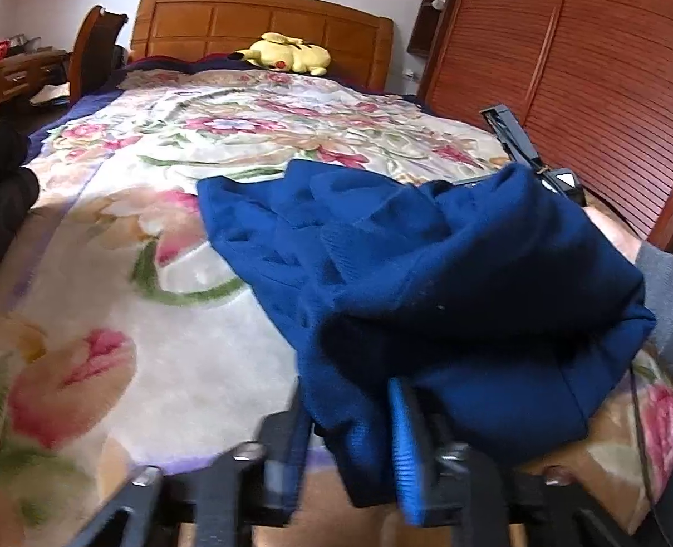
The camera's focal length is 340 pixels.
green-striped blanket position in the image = not found
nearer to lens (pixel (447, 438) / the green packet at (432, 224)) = not in view
distance between pixel (168, 386) and the blue garment at (417, 275) = 12.8 cm
nearest to cam (pixel (98, 115)|pixel (569, 59)) = pixel (98, 115)
yellow plush toy (x, y) = (289, 55)
